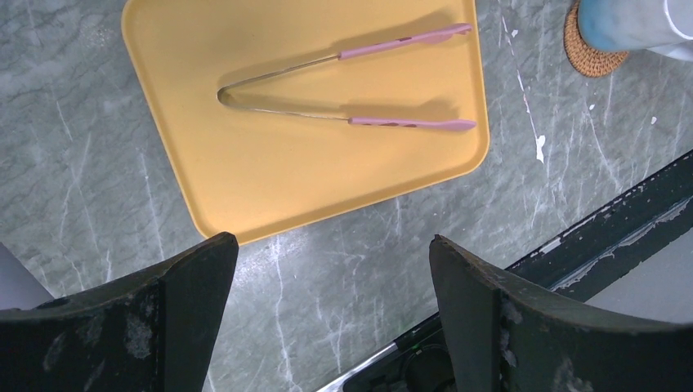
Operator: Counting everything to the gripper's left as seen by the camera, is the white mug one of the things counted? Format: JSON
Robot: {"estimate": "no"}
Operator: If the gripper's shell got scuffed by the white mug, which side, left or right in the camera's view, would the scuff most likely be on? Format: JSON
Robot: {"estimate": "right"}
